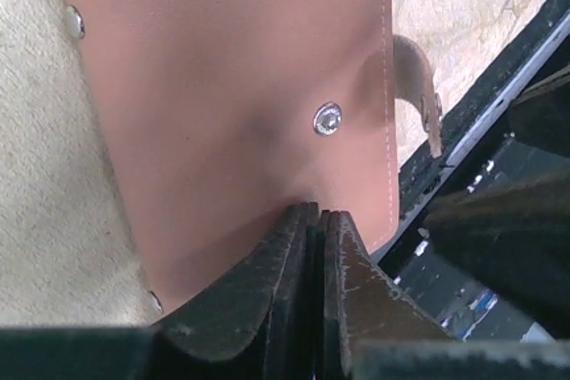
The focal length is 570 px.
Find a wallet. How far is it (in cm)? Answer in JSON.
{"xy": [248, 62], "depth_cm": 12.6}
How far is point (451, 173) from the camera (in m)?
0.233
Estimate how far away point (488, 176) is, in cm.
24.0
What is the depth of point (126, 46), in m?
0.115
